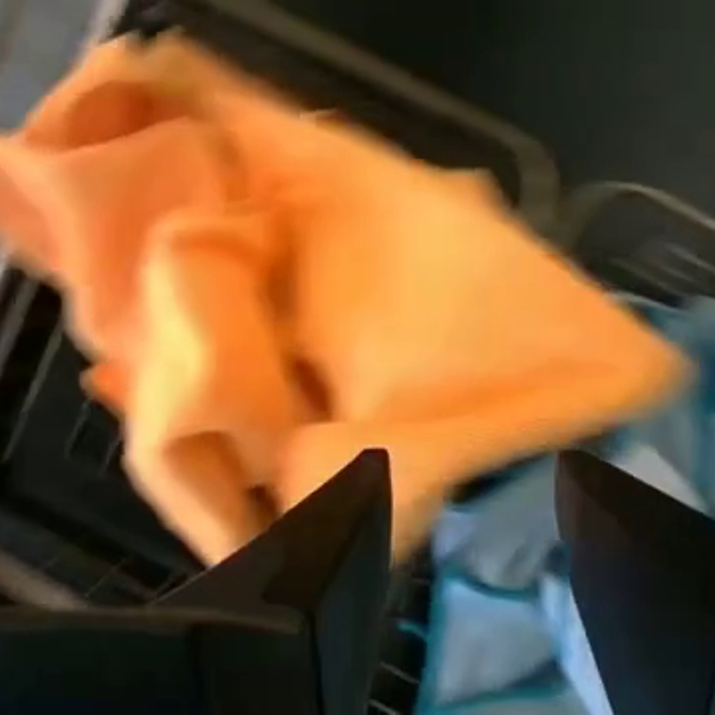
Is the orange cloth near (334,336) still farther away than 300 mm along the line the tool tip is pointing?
No
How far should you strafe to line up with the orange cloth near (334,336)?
41 mm to the left, approximately.
